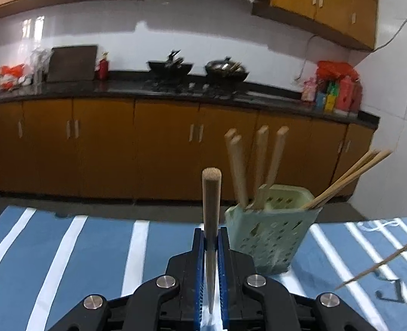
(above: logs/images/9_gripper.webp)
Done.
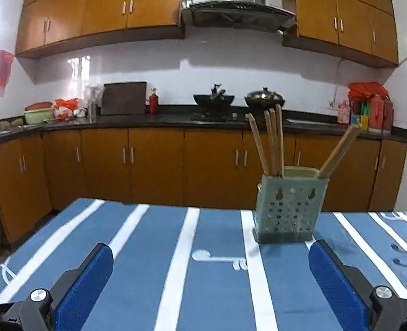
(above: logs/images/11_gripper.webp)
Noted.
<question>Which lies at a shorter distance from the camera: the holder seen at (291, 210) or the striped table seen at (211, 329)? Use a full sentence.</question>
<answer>Measured from the camera, the closer of the holder seen at (291, 210) and the striped table seen at (211, 329) is the striped table.</answer>
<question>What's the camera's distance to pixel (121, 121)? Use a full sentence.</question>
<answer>Measured from the camera, pixel (121, 121) is 1.57 m away.</answer>
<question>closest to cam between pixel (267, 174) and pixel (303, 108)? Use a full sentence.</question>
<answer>Out of pixel (267, 174) and pixel (303, 108), closest to the camera is pixel (267, 174).</answer>
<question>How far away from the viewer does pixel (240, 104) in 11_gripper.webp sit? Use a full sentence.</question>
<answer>The camera sees pixel (240, 104) in 11_gripper.webp at a depth of 2.02 m.</answer>
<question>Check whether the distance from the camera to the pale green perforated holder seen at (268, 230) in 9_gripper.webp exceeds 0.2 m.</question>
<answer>yep</answer>
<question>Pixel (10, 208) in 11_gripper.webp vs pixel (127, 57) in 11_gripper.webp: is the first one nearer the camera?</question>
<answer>yep</answer>
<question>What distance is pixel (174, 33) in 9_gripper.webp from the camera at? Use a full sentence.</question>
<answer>From the lens, pixel (174, 33) in 9_gripper.webp is about 1.64 m away.</answer>
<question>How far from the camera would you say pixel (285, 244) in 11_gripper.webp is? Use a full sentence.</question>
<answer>Pixel (285, 244) in 11_gripper.webp lies at roughly 0.44 m from the camera.</answer>
